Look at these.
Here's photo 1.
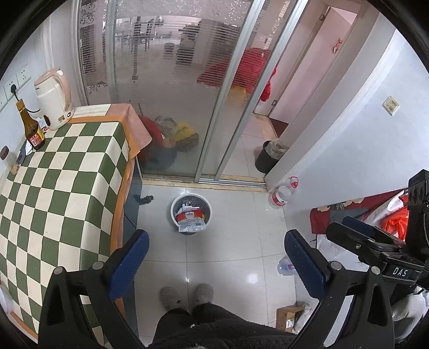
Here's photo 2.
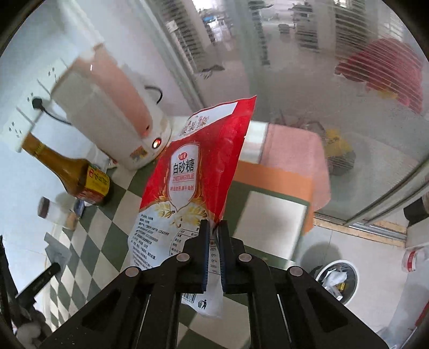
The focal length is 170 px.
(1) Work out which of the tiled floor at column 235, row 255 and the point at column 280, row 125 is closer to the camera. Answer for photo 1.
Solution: the tiled floor at column 235, row 255
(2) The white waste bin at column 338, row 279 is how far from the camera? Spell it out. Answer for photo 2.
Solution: nineteen inches
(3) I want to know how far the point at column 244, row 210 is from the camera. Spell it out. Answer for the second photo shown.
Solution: nine inches
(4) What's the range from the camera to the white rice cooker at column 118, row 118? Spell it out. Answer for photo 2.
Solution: eight inches
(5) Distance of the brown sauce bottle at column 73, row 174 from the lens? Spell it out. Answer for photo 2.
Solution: nine inches
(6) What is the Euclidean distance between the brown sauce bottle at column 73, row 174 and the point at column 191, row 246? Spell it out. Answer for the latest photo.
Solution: eleven inches
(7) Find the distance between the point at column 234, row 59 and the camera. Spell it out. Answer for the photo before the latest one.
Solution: twenty inches
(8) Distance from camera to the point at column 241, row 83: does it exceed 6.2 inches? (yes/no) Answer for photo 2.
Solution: yes
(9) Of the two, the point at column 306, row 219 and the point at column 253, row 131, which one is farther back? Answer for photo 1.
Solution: the point at column 253, row 131
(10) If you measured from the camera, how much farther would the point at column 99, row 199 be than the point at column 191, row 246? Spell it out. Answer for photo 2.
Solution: eight inches
